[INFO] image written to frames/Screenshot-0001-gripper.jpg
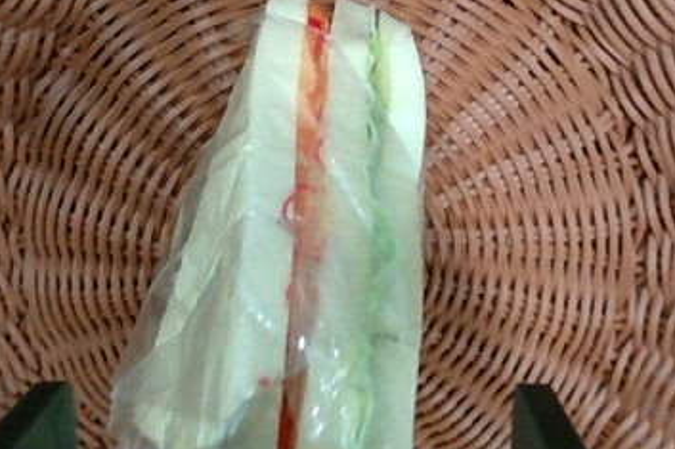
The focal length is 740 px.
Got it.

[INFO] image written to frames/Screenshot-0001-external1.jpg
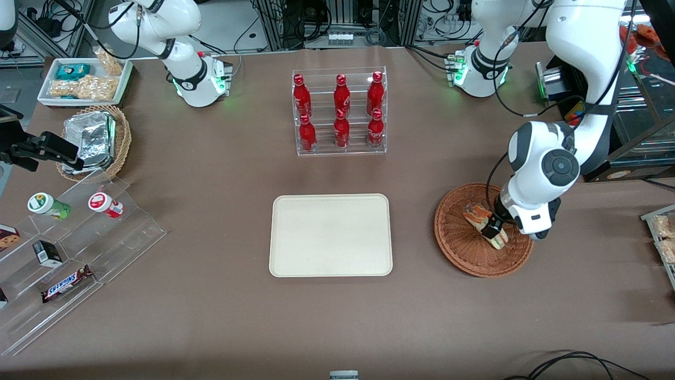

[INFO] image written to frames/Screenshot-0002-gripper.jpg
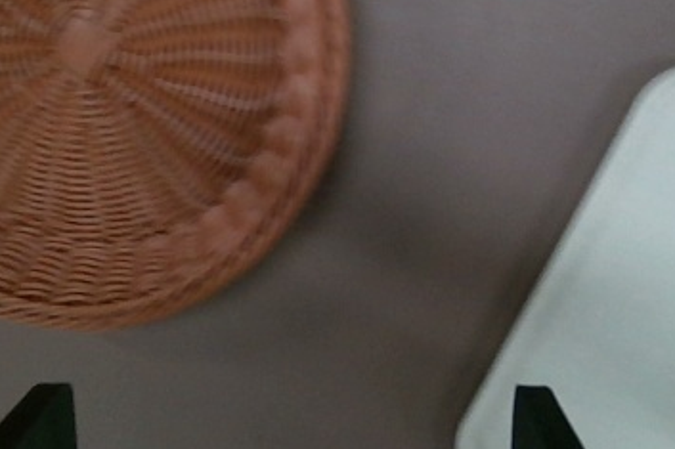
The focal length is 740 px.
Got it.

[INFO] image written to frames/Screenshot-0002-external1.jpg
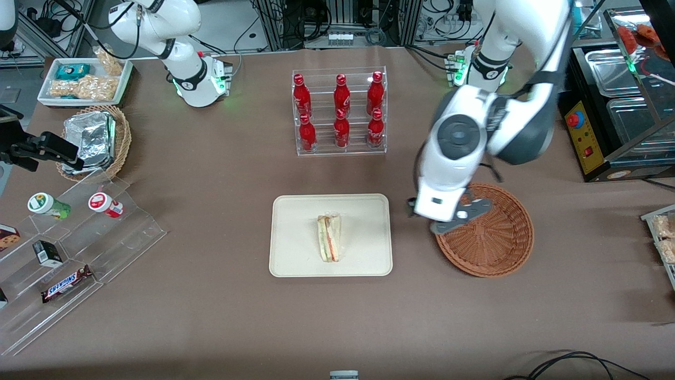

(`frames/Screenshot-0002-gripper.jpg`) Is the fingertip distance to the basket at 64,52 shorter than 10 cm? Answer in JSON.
{"result": false}

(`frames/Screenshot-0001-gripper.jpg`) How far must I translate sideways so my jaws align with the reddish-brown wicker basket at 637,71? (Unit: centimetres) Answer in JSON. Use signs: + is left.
{"left_cm": -10.1}

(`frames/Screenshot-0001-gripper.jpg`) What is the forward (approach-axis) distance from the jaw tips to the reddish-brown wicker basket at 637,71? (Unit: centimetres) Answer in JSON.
{"result_cm": 8.1}

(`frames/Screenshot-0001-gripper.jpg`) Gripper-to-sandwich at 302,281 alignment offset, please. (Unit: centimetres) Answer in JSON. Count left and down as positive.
{"left_cm": -0.1, "down_cm": -2.5}

